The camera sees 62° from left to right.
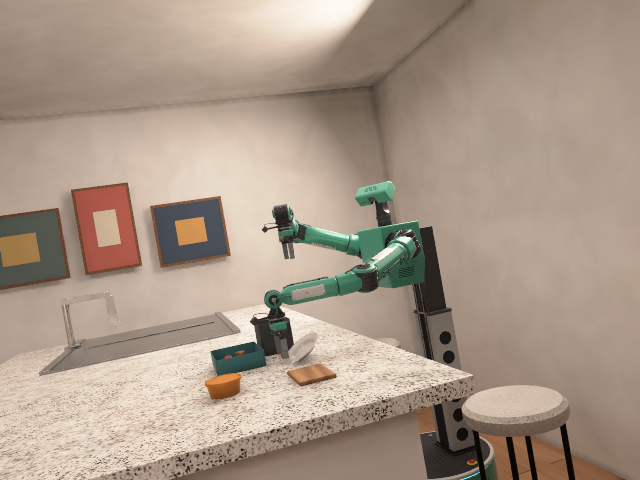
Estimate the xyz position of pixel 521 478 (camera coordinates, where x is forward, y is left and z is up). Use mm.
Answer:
(2822, -1065, -1260)

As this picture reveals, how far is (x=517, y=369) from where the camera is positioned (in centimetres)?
334.3

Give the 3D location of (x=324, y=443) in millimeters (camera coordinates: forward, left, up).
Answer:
(1355, -11, -516)

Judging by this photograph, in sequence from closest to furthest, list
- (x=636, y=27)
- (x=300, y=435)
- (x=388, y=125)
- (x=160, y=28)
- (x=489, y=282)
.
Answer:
(x=300, y=435) < (x=636, y=27) < (x=160, y=28) < (x=489, y=282) < (x=388, y=125)

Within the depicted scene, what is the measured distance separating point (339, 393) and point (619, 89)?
1834mm

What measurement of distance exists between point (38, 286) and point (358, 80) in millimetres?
2960

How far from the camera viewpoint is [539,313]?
3.051 metres

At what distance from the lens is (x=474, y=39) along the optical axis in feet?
10.517

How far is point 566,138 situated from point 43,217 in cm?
346.1

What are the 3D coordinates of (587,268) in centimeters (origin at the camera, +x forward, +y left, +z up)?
(264.5, -132.5, -14.1)

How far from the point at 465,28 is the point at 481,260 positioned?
4.803 feet

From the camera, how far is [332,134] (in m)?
4.573

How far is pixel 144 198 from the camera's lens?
412.8 cm

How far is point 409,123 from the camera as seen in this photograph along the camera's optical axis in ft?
13.663

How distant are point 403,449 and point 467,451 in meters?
1.401

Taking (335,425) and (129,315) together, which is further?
(129,315)

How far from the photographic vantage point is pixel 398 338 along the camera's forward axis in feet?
15.260

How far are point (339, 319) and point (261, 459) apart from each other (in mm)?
3221

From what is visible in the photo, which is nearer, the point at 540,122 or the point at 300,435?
the point at 300,435

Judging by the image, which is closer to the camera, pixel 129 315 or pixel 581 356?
pixel 581 356

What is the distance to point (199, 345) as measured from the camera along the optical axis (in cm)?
271.2

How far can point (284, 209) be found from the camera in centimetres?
244.7

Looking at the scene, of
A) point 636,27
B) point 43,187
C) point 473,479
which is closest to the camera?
point 636,27
